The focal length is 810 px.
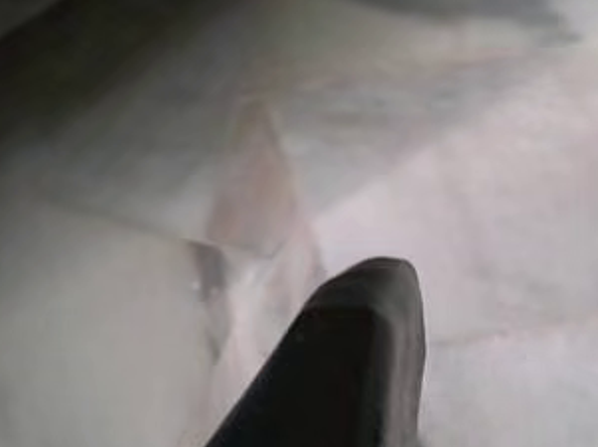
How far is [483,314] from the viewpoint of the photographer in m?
0.627

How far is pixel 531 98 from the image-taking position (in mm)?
685

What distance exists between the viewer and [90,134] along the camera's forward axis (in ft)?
2.803

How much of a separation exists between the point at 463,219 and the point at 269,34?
30.6 cm

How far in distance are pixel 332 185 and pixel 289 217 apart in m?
0.048

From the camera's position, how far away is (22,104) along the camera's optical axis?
89.3 cm

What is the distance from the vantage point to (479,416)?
613 mm

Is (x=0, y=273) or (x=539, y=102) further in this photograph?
(x=0, y=273)

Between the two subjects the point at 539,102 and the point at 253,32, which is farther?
the point at 253,32

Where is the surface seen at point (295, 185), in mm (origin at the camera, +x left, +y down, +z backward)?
(1, -34, -727)

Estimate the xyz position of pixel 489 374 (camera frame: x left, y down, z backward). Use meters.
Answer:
(-0.153, 0.121, -0.618)

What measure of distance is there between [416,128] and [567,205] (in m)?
0.154

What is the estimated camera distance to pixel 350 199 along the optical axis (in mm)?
695

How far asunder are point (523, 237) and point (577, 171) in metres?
0.074

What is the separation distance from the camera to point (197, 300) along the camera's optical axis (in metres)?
0.719

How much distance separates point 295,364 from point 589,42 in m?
0.713

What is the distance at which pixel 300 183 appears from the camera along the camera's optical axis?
72.4 centimetres

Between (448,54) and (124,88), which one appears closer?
(448,54)

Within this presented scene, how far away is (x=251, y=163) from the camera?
30.03 inches

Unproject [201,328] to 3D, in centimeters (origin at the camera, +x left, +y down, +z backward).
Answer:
(8.2, 9.1, -70.7)

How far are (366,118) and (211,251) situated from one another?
0.186 meters
